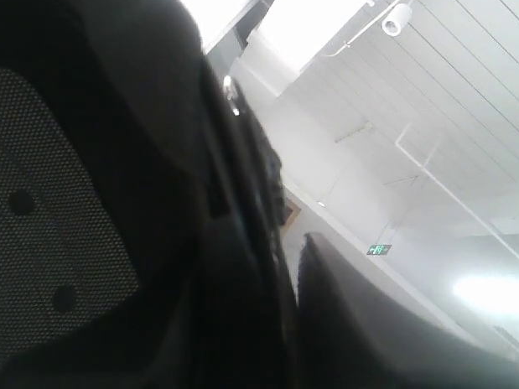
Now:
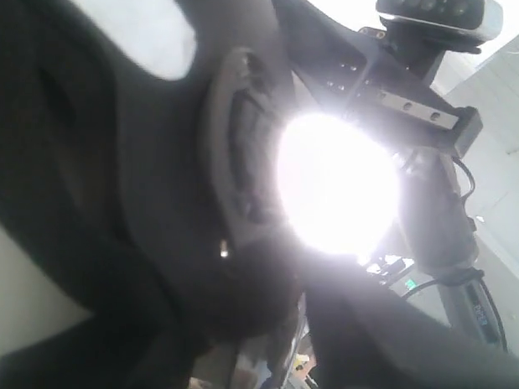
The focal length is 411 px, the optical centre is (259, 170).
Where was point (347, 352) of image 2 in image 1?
on the gripper
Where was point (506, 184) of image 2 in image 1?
[337, 170]
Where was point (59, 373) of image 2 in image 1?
on the gripper
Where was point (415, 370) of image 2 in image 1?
on the gripper
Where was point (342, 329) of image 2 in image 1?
on the gripper
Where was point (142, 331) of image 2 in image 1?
on the gripper
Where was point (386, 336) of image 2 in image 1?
on the gripper
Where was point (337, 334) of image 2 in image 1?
on the gripper
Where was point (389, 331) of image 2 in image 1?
on the gripper
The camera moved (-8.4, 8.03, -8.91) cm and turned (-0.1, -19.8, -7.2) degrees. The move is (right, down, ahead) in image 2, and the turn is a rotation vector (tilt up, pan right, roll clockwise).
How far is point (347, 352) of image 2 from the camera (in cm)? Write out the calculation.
Match in image 1: it moves with the camera, so can't triangulate
Estimated depth ≈ 6.2 cm
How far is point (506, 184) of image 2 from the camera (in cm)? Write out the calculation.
Match in image 1: (337, 170)
Lens distortion: small
Corrected for the turn = (337, 170) rotated by (0.1, 19.8, 7.2) degrees = (500, 190)
Parallax in x = 500 − 506 = -6 px, too small to triangulate
Estimated depth ≈ 495.2 cm
